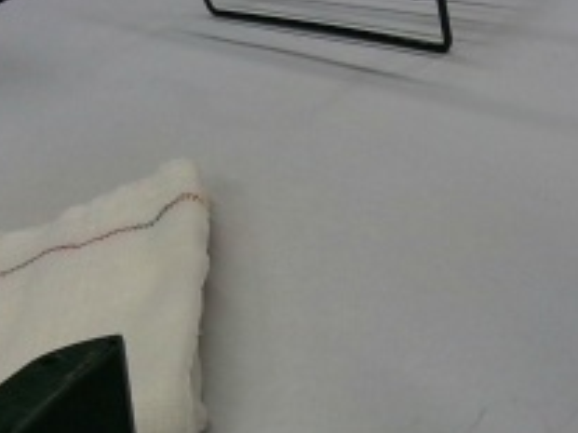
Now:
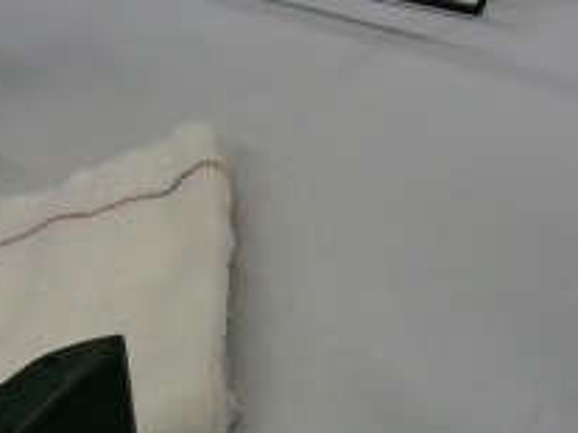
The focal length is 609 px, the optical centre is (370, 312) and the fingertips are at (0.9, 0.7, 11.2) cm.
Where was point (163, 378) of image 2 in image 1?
[136, 389]
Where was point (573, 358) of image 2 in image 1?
[518, 364]
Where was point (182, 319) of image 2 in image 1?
[157, 336]
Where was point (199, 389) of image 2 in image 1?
[169, 398]
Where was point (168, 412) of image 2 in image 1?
[140, 419]
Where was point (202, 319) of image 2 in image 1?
[175, 336]
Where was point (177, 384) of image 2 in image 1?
[148, 393]
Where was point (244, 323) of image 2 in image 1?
[216, 340]
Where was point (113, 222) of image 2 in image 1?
[101, 251]
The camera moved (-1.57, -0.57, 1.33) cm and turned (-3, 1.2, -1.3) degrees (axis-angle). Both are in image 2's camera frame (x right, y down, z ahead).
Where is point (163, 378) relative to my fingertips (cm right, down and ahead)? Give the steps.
Same point in image 1: (136, 389)
Lens distortion: small
With the camera's turn undone = (136, 389) rotated by (3, -1.2, 1.3) degrees = (121, 352)
Disparity in x = 121 - 163 = -42 px
Pixels from centre = 121 - 370 = -249 px
Depth = (focal length * move right - pixels from centre * move ahead) / disparity = (609 * (-1.57) - (-249) * 1.33) / (-42) = (-956.13 - (-331.17)) / (-42) = -624.96 / (-42) = 14.9 cm
Right of the camera = (x - centre x) * depth / focal length = (163 - 370) * 14.9 / 609 = -5.1 cm
Down from the camera = (y - centre y) * depth / focal length = (378 - 312) * 14.9 / 609 = 1.6 cm
Offset = (right, down, depth) - fingertips = (-5.1, 1.6, 14.9) - (0.9, 0.7, 11.2) = (-6.0, 0.9, 3.7) cm
Between the fingers? no
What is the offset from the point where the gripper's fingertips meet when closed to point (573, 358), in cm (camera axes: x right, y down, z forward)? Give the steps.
Same point in image 1: (518, 364)
Lens distortion: small
With the camera's turn undone = (518, 364) rotated by (3, -1.2, 1.3) degrees = (503, 335)
Disparity in x = 503 - 573 = -70 px
Pixels from centre = 503 - 370 = 133 px
Depth = (focal length * move right - pixels from centre * move ahead) / disparity = (609 * (-1.57) - 133 * 1.33) / (-70) = (-956.13 - 176.89) / (-70) = -1133.02 / (-70) = 16.2 cm
Right of the camera = (x - centre x) * depth / focal length = (573 - 370) * 16.2 / 609 = 5.4 cm
Down from the camera = (y - centre y) * depth / focal length = (358 - 312) * 16.2 / 609 = 1.2 cm
Offset = (right, down, depth) - fingertips = (5.4, 1.2, 16.2) - (0.9, 0.7, 11.2) = (4.5, 0.5, 5.0) cm
Between the fingers? no
